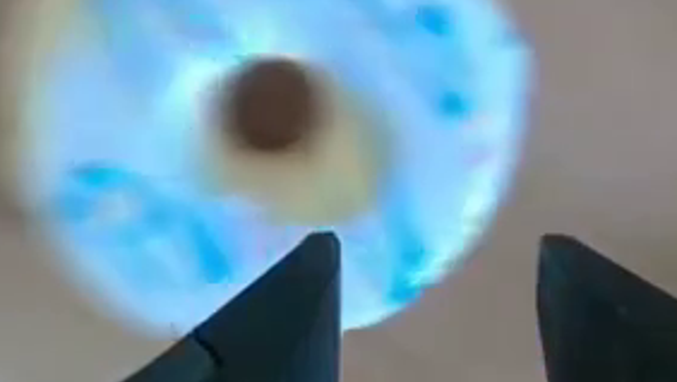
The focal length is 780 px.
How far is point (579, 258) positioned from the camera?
9.2 cm

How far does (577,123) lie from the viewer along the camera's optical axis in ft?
0.490

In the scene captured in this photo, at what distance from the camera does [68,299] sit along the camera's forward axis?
14.9 centimetres

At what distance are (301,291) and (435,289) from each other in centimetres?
8.2

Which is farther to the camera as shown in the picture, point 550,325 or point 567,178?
point 567,178

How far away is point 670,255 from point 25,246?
0.423ft

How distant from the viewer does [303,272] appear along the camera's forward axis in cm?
8.7

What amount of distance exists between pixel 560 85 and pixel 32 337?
4.38 inches

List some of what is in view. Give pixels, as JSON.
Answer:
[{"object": "pale green donut", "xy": [267, 104]}]

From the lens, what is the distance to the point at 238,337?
7.2 cm

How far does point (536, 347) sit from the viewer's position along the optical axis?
0.168 metres

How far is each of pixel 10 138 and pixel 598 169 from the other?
11.0 cm

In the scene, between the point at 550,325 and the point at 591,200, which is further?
the point at 591,200

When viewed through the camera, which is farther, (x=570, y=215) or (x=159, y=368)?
(x=570, y=215)

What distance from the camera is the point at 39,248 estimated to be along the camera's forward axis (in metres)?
0.145

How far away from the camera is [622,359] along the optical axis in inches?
3.11

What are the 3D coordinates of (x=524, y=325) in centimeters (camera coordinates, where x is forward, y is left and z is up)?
(16.6, -4.0, -2.8)

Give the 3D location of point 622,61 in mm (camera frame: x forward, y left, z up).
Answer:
(146, -55, 25)
